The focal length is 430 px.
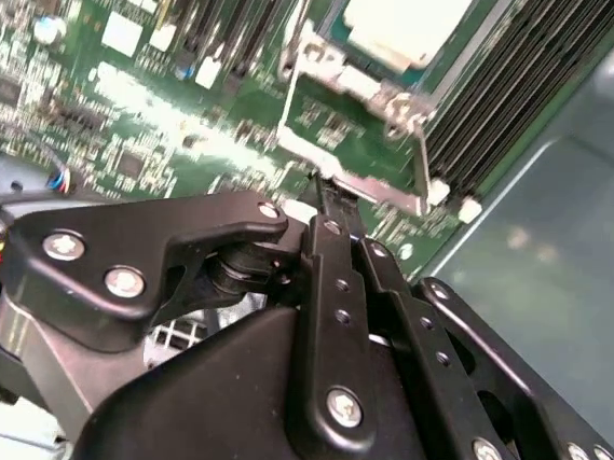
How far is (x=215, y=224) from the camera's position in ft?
0.328

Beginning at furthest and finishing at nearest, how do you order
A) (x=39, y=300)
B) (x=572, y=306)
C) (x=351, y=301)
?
(x=572, y=306), (x=351, y=301), (x=39, y=300)

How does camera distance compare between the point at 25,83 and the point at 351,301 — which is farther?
the point at 25,83

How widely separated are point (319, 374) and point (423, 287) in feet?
0.216

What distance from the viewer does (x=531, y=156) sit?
0.206 meters

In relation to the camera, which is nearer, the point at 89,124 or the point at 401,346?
the point at 401,346

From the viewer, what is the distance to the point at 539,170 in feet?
0.656

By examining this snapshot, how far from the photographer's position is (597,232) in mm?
162

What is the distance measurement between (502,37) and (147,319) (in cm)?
18.3

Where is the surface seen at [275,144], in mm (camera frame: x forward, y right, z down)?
(200, -15, -40)

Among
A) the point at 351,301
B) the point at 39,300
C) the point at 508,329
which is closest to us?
the point at 39,300

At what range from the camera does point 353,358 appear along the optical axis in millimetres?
76

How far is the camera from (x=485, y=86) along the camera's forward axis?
0.626ft

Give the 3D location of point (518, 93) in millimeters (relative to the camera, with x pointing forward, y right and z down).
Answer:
(190, 94, -61)

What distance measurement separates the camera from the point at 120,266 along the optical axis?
0.073 m

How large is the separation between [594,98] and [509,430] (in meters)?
0.157

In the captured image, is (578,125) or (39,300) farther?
(578,125)

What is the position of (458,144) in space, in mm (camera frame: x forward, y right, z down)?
(202, 71, -40)

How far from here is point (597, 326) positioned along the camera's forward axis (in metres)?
0.147

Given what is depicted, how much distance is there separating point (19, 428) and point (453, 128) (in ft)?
0.744

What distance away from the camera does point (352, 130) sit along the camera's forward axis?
199 millimetres

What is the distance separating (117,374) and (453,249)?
195 millimetres

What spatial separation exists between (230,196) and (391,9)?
0.108 m
